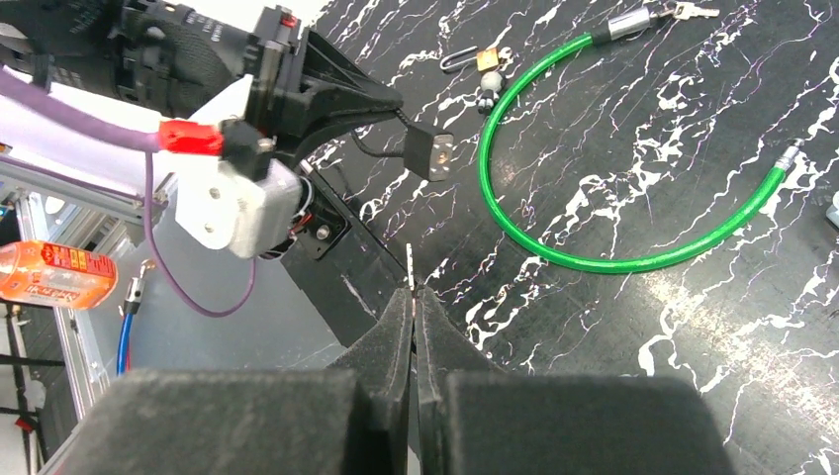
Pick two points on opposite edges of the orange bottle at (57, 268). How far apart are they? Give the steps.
Physical span ~ 10.5 cm
Edges: (53, 306), (61, 245)
Apparent span = sqrt((61 - 53)**2 + (306 - 245)**2) = 62 px
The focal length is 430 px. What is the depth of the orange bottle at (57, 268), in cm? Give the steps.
Distance = focal length * physical span / apparent span = 430 * 10.5 / 62 = 72.8 cm
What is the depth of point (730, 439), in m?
0.34
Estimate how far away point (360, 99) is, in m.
0.27
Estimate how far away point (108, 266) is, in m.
0.77
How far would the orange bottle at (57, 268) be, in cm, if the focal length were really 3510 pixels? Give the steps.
Distance = focal length * physical span / apparent span = 3510 * 10.5 / 62 = 594.4 cm
